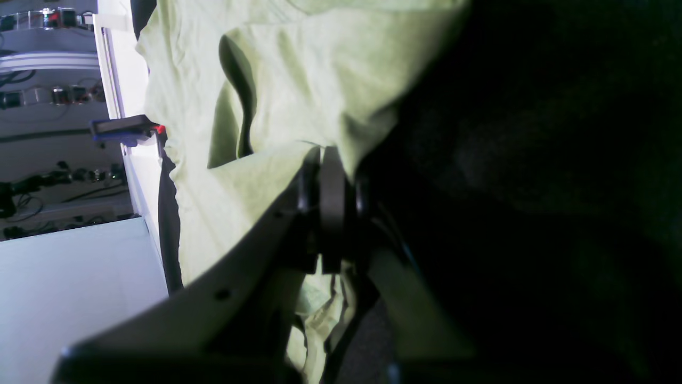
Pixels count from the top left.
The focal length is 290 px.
For this image, determine the depth of the spot at [567, 33].
A. 0.063 meters
B. 0.094 meters
Answer:
A
In terms of distance from the camera, does the spot at [87, 185] exceed the spot at [570, 294]?
A. No
B. Yes
Answer:
B
camera to the spot at [86, 197] distance pls
A. 1.359 meters
B. 0.692 meters
Answer:
B
distance camera the spot at [533, 117]
A. 0.015 meters
B. 0.033 meters
C. 0.153 meters
D. 0.071 meters
Answer:
D
Give me the depth of the spot at [507, 126].
A. 0.075 meters
B. 0.218 meters
C. 0.153 meters
D. 0.107 meters
Answer:
A
Can you tell how far the spot at [535, 140] is from the camera?
A. 0.179 meters
B. 0.113 meters
C. 0.071 meters
Answer:
C
